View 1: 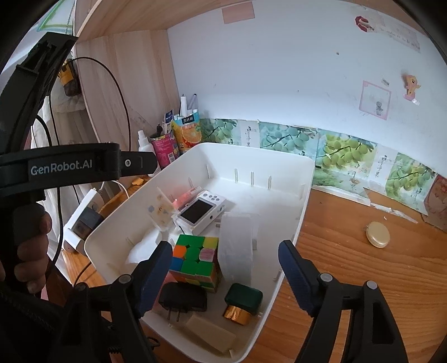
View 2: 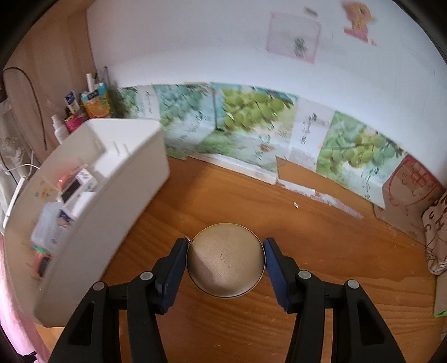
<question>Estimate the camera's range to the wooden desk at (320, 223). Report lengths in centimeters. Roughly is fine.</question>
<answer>21 cm</answer>
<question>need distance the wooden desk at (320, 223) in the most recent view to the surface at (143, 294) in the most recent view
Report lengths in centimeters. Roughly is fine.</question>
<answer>22 cm</answer>
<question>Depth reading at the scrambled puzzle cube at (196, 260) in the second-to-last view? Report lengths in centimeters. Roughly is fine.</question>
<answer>19 cm</answer>
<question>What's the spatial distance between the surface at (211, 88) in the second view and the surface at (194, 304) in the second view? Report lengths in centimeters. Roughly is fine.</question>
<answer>33 cm</answer>
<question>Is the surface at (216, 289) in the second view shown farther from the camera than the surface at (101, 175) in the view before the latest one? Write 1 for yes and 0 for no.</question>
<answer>1</answer>
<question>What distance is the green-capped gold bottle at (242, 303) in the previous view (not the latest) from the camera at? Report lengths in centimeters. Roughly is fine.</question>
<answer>16 cm</answer>
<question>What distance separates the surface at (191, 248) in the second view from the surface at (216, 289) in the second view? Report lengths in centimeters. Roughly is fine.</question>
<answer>3 cm</answer>
